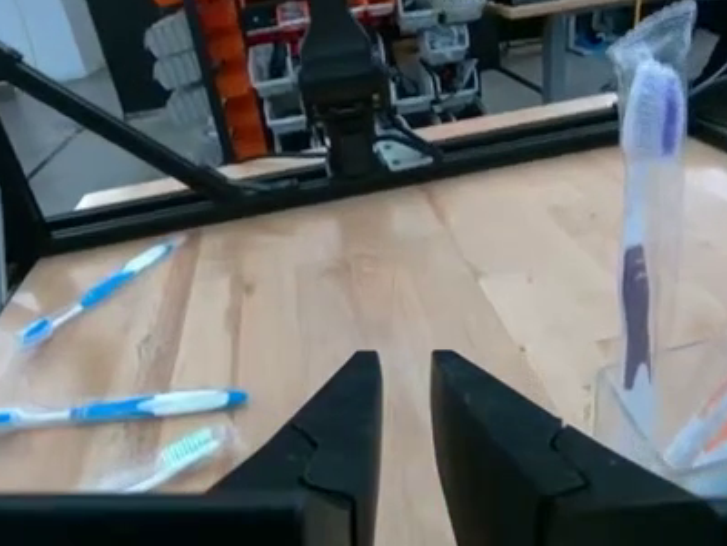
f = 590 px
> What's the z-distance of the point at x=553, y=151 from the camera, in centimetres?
64.9 cm.
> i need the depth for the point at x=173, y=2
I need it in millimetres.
2386 mm.
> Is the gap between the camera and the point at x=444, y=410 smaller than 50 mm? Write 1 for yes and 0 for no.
0
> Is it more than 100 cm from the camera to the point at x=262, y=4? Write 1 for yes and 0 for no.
1
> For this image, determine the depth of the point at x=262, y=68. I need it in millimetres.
2385 mm.
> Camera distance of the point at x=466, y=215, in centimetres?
56.1 cm.
